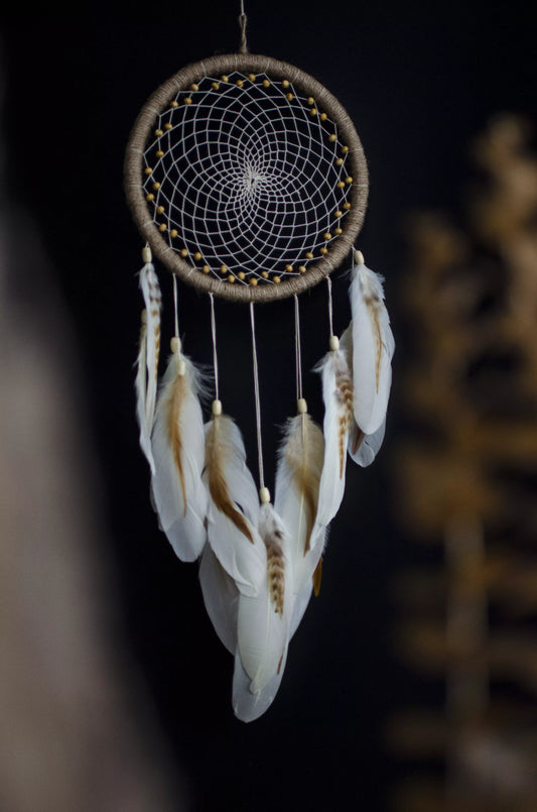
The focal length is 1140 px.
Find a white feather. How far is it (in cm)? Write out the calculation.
Pixel: (263, 625)
Edges: (249, 720), (273, 508)
Size in the image = √((273 − 249)² + (720 − 508)²) = 213 px
Physical size ≈ 14.3 cm
Distance = focal length × physical size ÷ size in the image = 1140 × 14.3 ÷ 213 = 76.5 cm
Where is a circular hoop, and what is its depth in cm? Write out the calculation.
Pixel: (149, 211)
Edges: (151, 96), (341, 261)
Size in the image = √((341 − 151)² + (261 − 96)²) = 252 px
Physical size ≈ 17.1 cm
Distance = focal length × physical size ÷ size in the image = 1140 × 17.1 ÷ 252 = 77.4 cm
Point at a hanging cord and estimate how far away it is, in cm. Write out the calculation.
Pixel: (258, 409)
Edges: (250, 302), (264, 501)
Size in the image = √((264 − 250)² + (501 − 302)²) = 199 px
Physical size ≈ 13.7 cm
Distance = focal length × physical size ÷ size in the image = 1140 × 13.7 ÷ 199 = 78.5 cm
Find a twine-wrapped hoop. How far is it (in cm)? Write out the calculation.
Pixel: (246, 177)
Edges: (171, 78), (322, 277)
Size in the image = √((322 − 171)² + (277 − 78)²) = 250 px
Physical size ≈ 17.4 cm
Distance = focal length × physical size ÷ size in the image = 1140 × 17.4 ÷ 250 = 79.3 cm
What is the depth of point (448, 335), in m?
0.808
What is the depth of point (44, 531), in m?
0.779
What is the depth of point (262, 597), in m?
0.760
